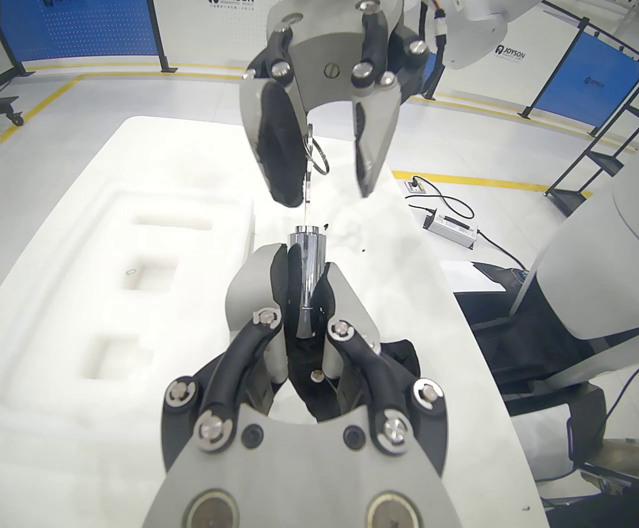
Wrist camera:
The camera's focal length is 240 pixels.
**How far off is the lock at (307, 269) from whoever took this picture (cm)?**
Estimated at 11 centimetres.

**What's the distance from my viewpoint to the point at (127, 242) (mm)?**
The depth is 290 millimetres.

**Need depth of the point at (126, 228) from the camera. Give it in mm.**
301 millimetres or so.

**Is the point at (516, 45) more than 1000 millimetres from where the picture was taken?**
Yes.

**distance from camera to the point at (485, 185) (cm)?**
Somewhere near 177 centimetres.

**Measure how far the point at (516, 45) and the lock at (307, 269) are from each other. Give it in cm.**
Roughly 402 centimetres.

